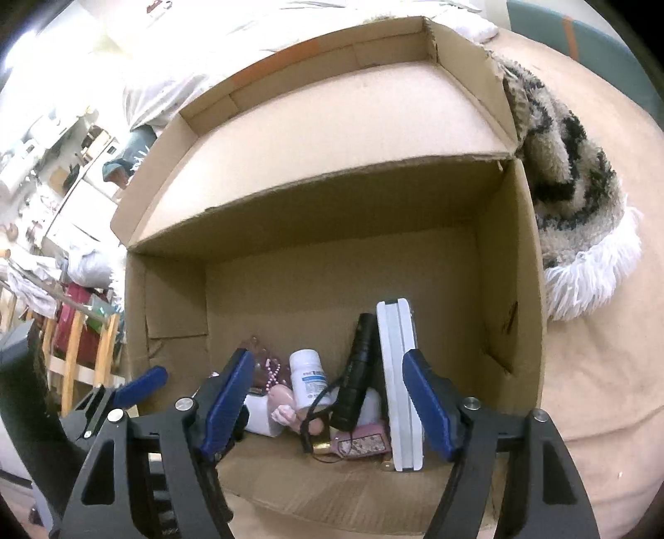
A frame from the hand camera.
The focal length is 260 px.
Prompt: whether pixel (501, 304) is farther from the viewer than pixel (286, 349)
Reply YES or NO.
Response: NO

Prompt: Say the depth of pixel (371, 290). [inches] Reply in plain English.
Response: Its depth is about 7.8 inches.

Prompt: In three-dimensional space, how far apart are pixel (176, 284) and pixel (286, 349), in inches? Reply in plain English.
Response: The distance is about 5.2 inches.

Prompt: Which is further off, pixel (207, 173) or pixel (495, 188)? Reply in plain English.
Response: Pixel (207, 173) is deeper.

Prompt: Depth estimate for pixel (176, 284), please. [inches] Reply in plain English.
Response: I'd estimate 9.0 inches.

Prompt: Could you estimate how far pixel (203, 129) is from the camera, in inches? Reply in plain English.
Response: Roughly 9.4 inches.

